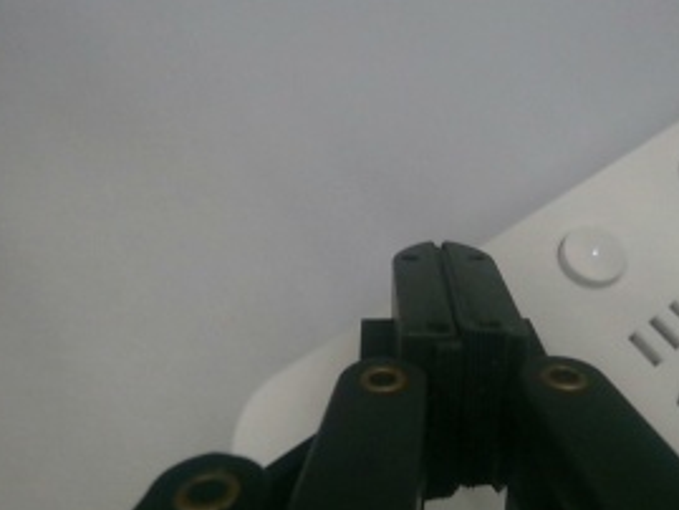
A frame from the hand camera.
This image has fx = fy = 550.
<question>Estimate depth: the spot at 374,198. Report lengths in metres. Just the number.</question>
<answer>0.172</answer>
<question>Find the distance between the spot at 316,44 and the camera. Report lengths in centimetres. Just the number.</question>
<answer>20.8</answer>
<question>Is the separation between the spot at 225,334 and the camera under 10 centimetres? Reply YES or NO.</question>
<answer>NO</answer>
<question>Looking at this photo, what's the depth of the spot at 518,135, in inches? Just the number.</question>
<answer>7.2</answer>
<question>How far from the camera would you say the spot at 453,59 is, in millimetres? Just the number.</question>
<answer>202</answer>
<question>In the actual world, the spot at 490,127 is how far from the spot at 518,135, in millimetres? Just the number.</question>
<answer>10</answer>
